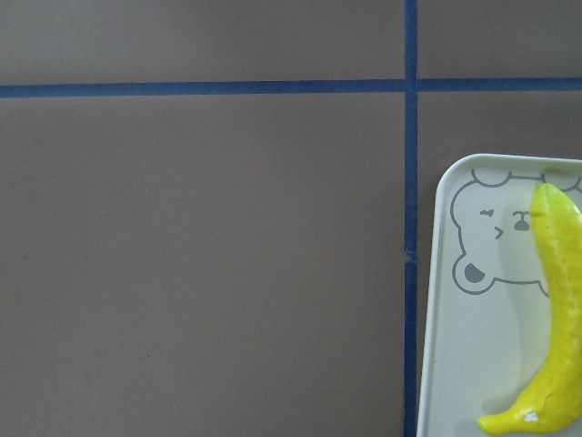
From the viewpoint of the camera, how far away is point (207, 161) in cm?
34.3

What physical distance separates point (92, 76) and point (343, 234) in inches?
9.49

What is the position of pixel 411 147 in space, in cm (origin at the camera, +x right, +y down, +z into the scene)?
(9.5, -5.9, 33.7)

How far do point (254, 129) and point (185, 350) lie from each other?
0.19 meters

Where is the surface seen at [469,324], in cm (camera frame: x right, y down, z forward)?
(14.3, 8.3, 33.9)

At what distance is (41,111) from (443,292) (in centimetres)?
35.8

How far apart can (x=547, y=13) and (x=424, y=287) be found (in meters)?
0.23

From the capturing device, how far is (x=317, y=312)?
1.132ft

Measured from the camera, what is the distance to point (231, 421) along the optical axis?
351 millimetres

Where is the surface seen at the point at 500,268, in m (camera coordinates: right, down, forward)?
(0.167, 0.038, 0.338)

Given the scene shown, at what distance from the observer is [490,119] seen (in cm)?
33.4

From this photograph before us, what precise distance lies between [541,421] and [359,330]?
15.1cm

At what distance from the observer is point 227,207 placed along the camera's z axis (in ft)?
1.13

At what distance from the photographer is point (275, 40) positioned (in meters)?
0.34

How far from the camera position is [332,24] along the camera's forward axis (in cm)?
33.5

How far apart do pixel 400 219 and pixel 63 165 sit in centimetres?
27.9

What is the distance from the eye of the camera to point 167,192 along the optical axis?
345 mm

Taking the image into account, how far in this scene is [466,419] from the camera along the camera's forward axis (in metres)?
0.34
